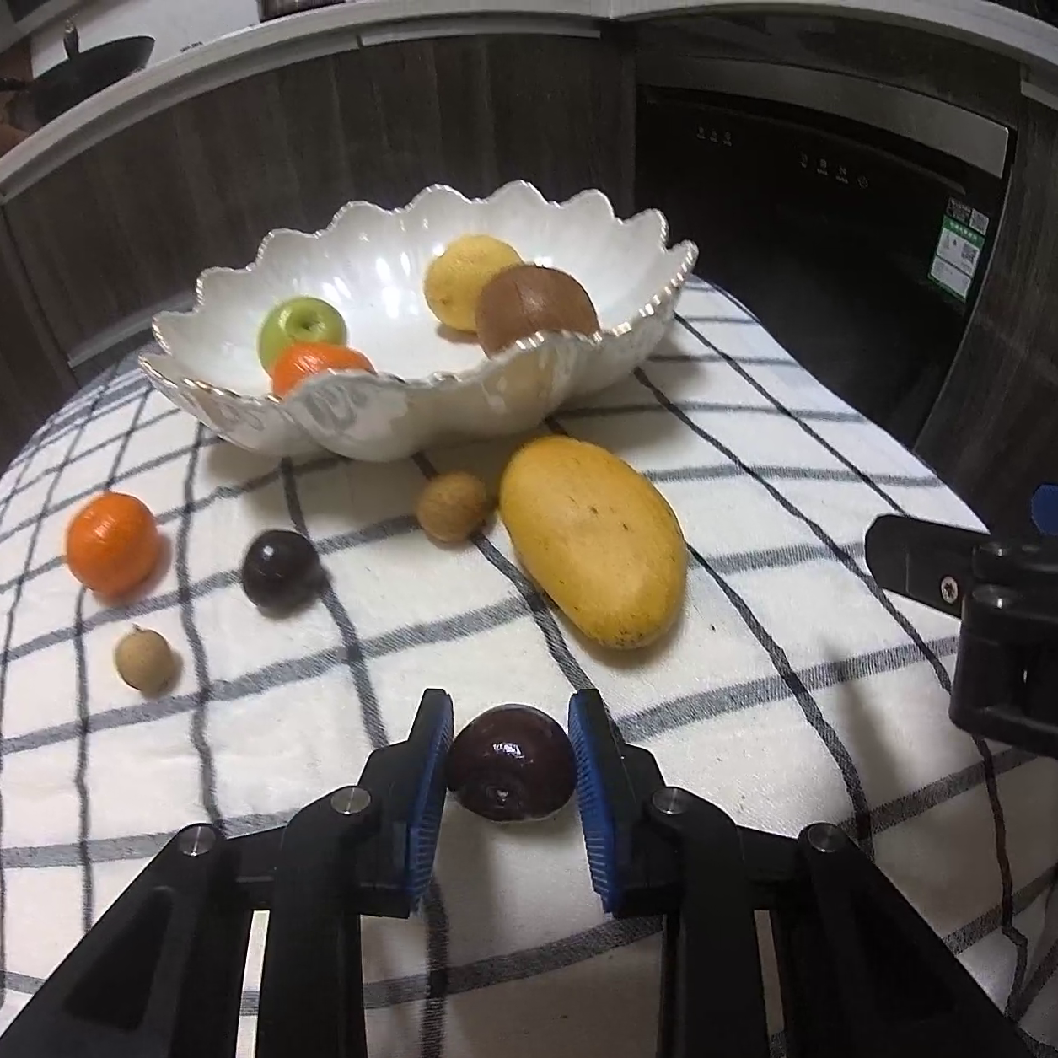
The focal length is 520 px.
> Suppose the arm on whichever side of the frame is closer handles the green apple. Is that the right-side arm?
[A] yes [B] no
B
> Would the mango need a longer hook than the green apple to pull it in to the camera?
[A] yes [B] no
B
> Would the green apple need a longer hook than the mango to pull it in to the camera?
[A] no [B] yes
B
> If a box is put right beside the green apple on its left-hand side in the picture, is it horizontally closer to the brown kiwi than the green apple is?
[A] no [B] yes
A
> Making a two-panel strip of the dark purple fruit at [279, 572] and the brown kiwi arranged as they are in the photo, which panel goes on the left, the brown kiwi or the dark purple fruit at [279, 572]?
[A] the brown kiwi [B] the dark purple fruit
B
